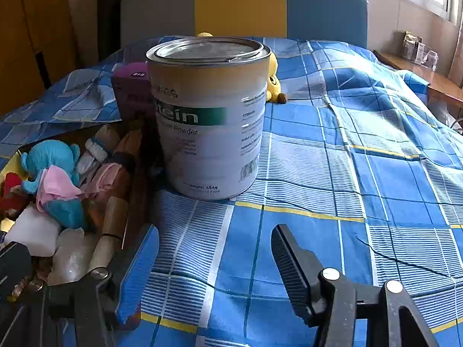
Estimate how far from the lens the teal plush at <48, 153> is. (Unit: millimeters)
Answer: 246 mm
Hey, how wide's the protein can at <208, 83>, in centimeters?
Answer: 11.0 cm
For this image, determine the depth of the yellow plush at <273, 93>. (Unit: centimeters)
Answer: 46.1 cm
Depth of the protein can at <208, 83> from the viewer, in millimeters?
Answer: 181 mm
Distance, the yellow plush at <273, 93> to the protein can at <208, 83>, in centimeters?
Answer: 31.9 cm
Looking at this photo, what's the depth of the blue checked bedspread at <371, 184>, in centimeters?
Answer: 28.1 cm
